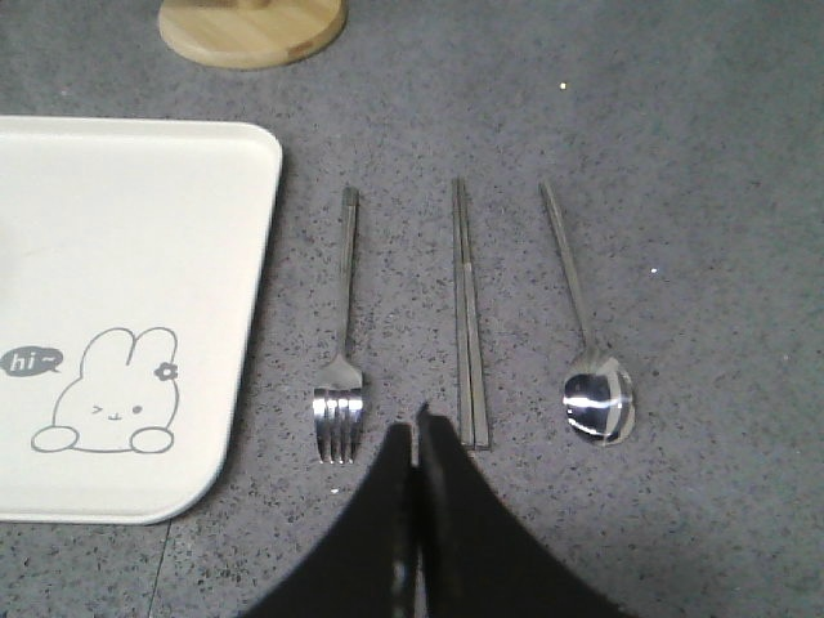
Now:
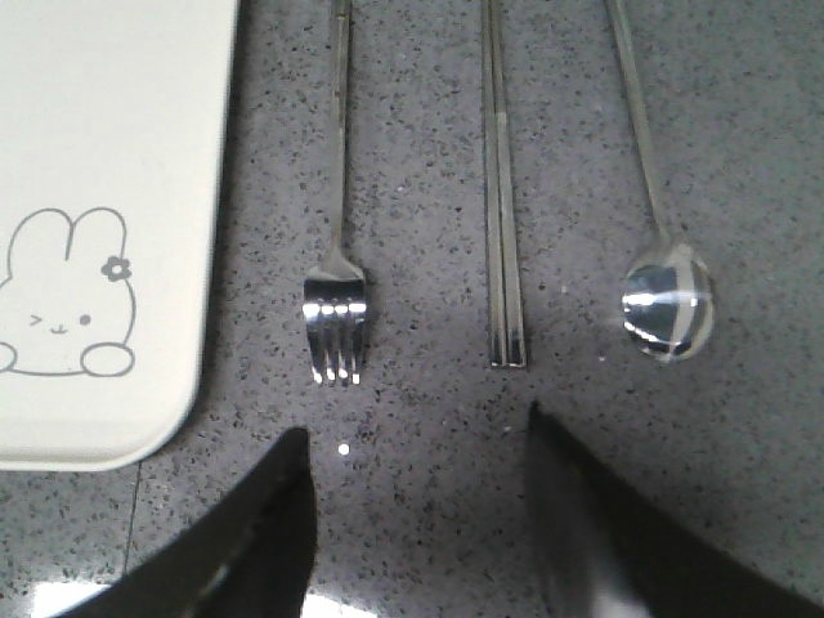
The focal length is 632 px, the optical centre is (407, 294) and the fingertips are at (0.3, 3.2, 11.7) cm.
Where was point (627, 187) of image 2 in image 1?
[564, 316]
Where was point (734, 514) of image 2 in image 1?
[663, 568]
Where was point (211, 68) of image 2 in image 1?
[252, 233]
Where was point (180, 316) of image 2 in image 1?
[214, 407]
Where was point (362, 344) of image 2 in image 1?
[357, 429]
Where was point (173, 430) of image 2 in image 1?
[201, 493]
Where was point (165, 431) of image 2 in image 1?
[195, 493]
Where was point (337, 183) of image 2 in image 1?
[343, 311]
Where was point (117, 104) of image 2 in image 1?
[179, 255]
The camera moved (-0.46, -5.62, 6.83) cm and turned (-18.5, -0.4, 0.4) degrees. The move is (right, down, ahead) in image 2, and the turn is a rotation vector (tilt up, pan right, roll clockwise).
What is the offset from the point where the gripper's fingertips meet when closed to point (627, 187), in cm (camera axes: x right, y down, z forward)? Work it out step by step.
Same point in image 1: (564, 316)
Lens distortion: small
Without the rotation = (564, 316) rotated by (18.5, 0.4, -0.4) degrees = (575, 105)
Shift in y = 105 - 187 = -82 px
Pixels from centre = 105 - 294 = -189 px
Depth = (focal length · move down - pixels from centre · move ahead) / shift = (632 · (-5.62) - (-189) · 6.83) / (-82) = (-3551.84 - (-1290.87)) / (-82) = -2260.97 / (-82) = 27.6 cm
Right of the camera = (x - centre x) · depth / focal length = (627 - 407) · 27.6 / 632 = 9.6 cm
Down from the camera = (y - centre y) · depth / focal length = (187 - 294) · 27.6 / 632 = -4.7 cm
From the fingertips = (right, down, depth) - fingertips = (9.6, -4.7, 27.6) - (0.3, 3.2, 11.7) = (9.3, -7.9, 15.9) cm
Is that point where the fingertips would close? no
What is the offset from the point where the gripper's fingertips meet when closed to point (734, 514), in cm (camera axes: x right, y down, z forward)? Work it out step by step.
Same point in image 1: (663, 568)
Lens distortion: small
Without the rotation = (663, 568) rotated by (18.5, 0.4, -0.4) degrees = (649, 347)
Shift in y = 347 - 514 = -167 px
Pixels from centre = 347 - 294 = 53 px
Depth = (focal length · move down - pixels from centre · move ahead) / shift = (632 · (-5.62) - 53 · 6.83) / (-167) = (-3551.84 - 361.99) / (-167) = -3913.83 / (-167) = 23.4 cm
Right of the camera ≈ 11.9 cm
Down from the camera ≈ 8.1 cm
From the fingertips = (right, down, depth) - fingertips = (11.9, 8.1, 23.4) - (0.3, 3.2, 11.7) = (11.6, 4.9, 11.7) cm
Is that point where the fingertips would close? no
